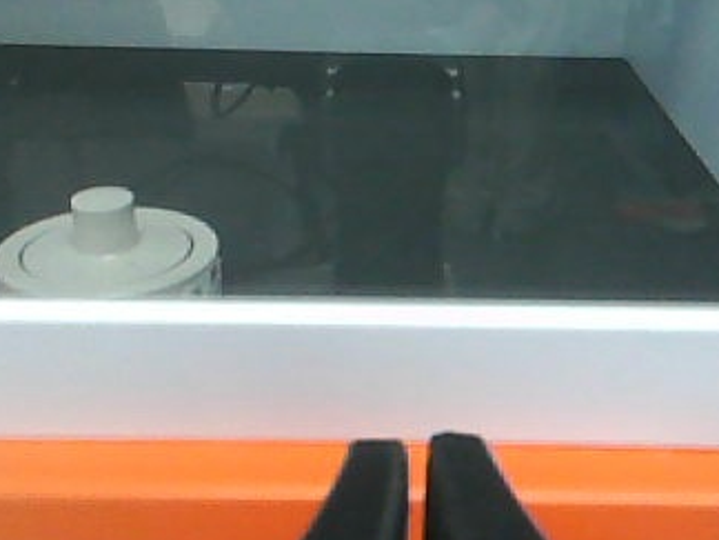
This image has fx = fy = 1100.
Is pixel (76, 332) farther from the camera than pixel (63, 21)? -> No
Along the viewing direction, how far away is pixel (362, 536), in centimeters? Digits only. -> 9.4
Does pixel (373, 236) appear deeper in the image than pixel (558, 407)? -> Yes
What is the distance between the camera and pixel (3, 356), in centimeters? Digits only. -> 27.3
Please determine how far apart pixel (558, 407) and pixel (3, 356) are. I need it in centimeters. Digits only. -> 13.7
Estimate the camera's range to pixel (673, 314). I need it in centimeters. Digits only. -> 26.8
I need the actual distance from pixel (63, 21) to pixel (362, 536), not the on-screen one. I need it in centimeters. Digits only. -> 85.5
